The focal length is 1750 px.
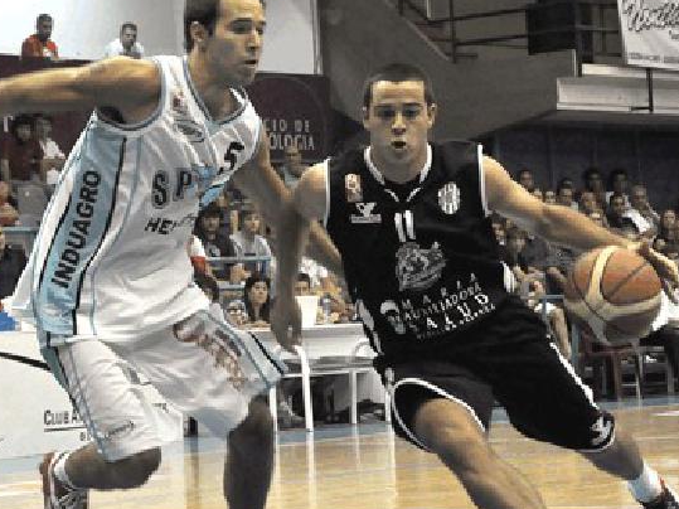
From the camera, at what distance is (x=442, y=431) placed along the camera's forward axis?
5290mm

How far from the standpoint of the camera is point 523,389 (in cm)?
565

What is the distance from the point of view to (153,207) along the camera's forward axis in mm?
5652

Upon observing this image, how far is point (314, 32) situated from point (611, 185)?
518 cm

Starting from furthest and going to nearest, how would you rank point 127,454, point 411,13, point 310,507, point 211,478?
point 411,13, point 211,478, point 310,507, point 127,454

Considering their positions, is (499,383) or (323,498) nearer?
(499,383)

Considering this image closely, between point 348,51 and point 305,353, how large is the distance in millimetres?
8612

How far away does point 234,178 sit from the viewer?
20.3 feet

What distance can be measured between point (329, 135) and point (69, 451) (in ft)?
56.2

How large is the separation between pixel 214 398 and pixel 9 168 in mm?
12788

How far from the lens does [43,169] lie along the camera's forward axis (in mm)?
18208

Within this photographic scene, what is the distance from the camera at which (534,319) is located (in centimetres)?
580

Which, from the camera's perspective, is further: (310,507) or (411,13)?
(411,13)

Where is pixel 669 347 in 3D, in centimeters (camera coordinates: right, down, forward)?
(387, 109, 2065)

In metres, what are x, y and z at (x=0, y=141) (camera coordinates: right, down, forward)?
(-3.65, -1.21, 18.72)

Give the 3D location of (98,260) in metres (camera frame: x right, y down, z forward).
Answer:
(-0.79, 0.02, 5.69)

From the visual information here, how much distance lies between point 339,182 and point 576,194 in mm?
18836

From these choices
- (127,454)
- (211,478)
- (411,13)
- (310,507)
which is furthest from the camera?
(411,13)

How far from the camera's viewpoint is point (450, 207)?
18.8 feet

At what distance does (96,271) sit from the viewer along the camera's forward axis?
5.71 meters

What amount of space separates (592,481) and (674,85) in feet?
52.0

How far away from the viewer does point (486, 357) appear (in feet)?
18.6

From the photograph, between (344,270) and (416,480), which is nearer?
(344,270)
